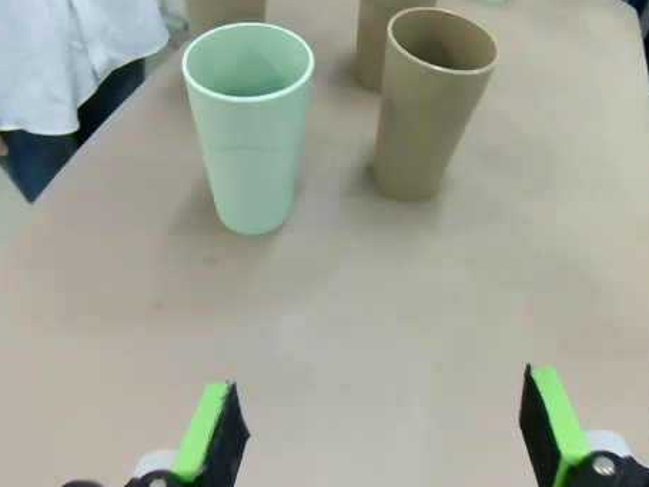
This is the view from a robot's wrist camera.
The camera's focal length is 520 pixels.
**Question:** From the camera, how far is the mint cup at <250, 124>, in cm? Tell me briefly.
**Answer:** Along the camera's viewing axis, the mint cup at <250, 124> is 32.4 centimetres out.

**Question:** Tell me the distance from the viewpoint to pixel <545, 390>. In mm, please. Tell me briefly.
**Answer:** Seen from the camera, pixel <545, 390> lies at a depth of 114 millimetres.

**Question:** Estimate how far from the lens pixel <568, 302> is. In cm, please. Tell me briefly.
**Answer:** From the lens, pixel <568, 302> is about 43.2 centimetres away.

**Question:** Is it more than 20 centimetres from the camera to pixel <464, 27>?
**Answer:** yes

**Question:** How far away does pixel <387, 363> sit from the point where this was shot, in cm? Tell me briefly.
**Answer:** The depth of pixel <387, 363> is 38.9 centimetres.

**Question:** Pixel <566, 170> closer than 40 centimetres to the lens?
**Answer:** no

